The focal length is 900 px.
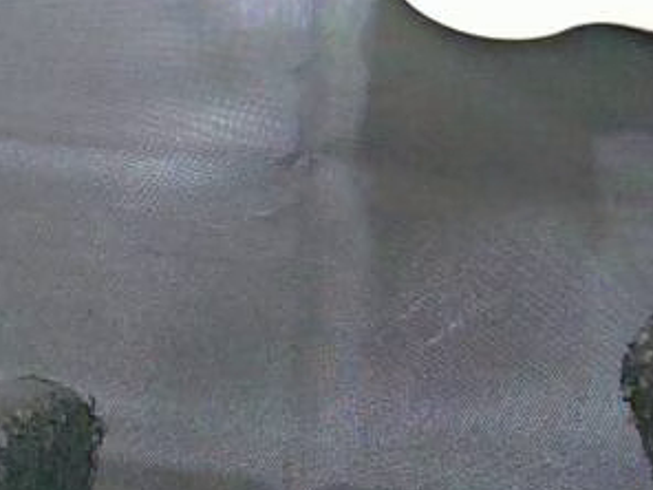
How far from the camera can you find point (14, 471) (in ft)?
0.26

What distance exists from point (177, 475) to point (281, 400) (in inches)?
0.88

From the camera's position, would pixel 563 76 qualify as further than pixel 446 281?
Yes

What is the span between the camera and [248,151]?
0.632ft

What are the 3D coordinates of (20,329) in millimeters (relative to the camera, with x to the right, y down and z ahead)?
(-54, 15, 160)

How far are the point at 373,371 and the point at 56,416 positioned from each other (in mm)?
81

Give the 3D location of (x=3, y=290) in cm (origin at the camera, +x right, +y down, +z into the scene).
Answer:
(-5.9, 0.9, 16.4)

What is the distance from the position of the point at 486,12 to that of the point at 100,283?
0.369 ft

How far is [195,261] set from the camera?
173mm

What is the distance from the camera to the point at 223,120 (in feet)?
0.65

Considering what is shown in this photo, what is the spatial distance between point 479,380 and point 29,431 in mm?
98

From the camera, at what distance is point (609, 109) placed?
0.21 m

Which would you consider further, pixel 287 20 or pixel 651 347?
pixel 287 20

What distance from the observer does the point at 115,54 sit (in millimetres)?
208

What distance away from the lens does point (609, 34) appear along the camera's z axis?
225 millimetres

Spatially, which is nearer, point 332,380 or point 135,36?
point 332,380

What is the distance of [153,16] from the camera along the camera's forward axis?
21.8 cm

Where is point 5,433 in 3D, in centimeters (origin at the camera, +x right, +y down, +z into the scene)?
(-2.9, 1.7, 8.0)

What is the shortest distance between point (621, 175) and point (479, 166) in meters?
0.03

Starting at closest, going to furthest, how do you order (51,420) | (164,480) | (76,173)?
(51,420) → (164,480) → (76,173)

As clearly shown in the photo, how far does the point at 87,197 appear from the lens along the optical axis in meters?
0.18

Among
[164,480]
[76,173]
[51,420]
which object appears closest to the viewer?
[51,420]

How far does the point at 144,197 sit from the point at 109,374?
4.1cm
